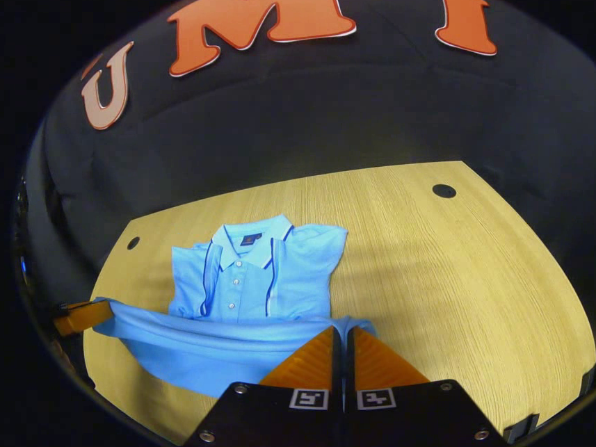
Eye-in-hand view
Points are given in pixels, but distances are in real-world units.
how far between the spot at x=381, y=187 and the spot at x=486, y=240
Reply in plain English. The distance of the spot at x=381, y=187 from the spot at x=486, y=240 is about 250 millimetres.
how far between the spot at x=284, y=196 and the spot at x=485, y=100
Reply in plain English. The distance of the spot at x=284, y=196 from the spot at x=485, y=100 is about 527 millimetres.
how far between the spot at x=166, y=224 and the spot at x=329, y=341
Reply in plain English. The distance of the spot at x=166, y=224 from the spot at x=329, y=341 is about 584 millimetres.
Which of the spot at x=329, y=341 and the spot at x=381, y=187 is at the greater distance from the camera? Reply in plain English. Between the spot at x=329, y=341 and the spot at x=381, y=187, the greater distance from the camera belongs to the spot at x=381, y=187.
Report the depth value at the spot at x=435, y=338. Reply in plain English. From the lens, the spot at x=435, y=338 is about 192 millimetres away.
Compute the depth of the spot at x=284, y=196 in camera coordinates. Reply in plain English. The distance from the camera to the spot at x=284, y=196 comes out to 496 millimetres.
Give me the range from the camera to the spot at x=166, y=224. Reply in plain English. The spot at x=166, y=224 lies at roughly 546 millimetres from the camera.
